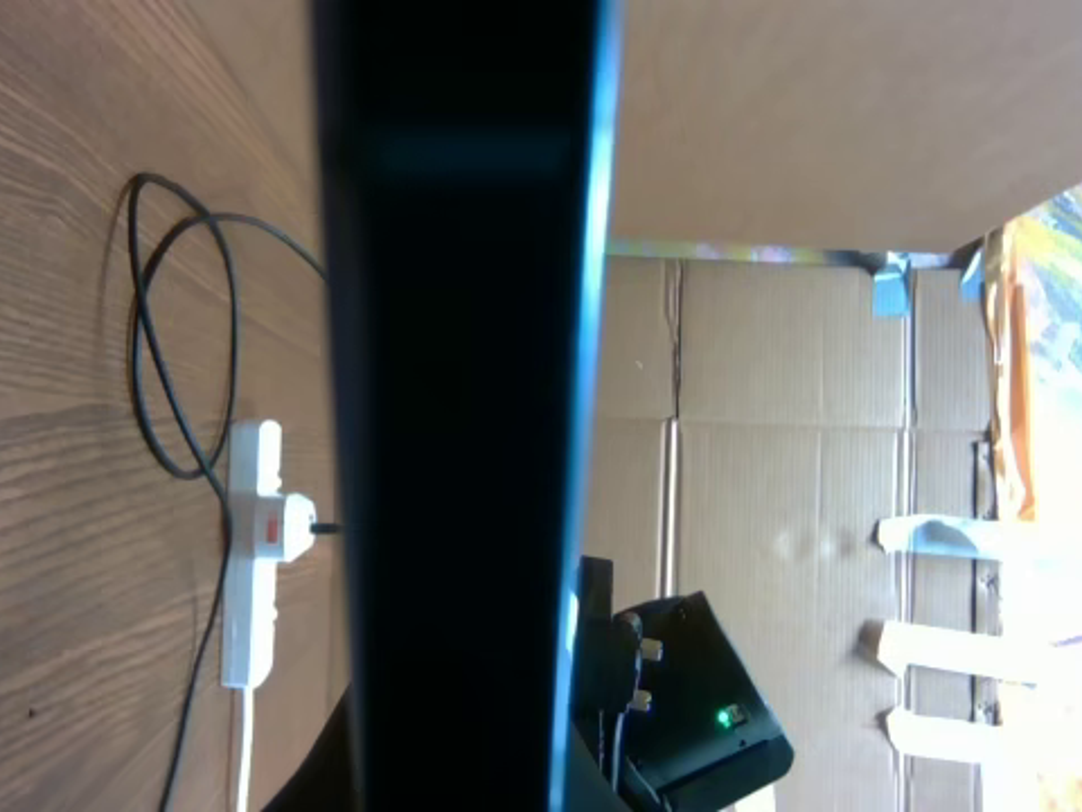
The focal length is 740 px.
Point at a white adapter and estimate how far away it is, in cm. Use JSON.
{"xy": [273, 517], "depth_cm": 54.6}
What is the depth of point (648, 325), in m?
0.961
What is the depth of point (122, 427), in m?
0.397
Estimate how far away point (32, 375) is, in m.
0.315
